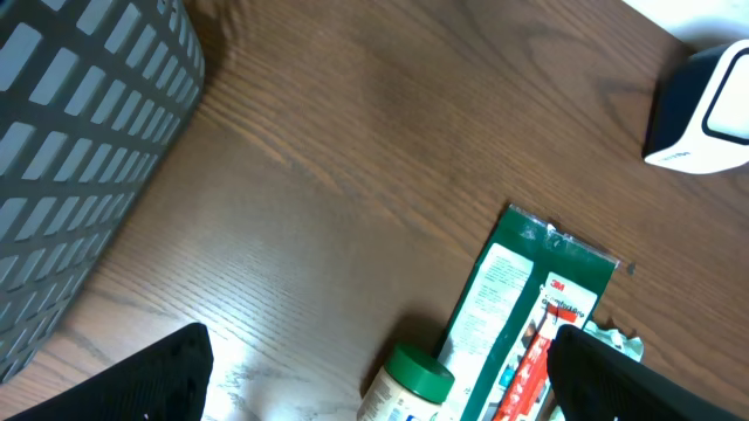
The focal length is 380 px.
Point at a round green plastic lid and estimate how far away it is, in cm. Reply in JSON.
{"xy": [414, 368], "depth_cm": 34.1}
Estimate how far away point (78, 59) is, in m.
0.173
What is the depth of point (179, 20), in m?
0.250
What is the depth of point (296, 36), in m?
0.385
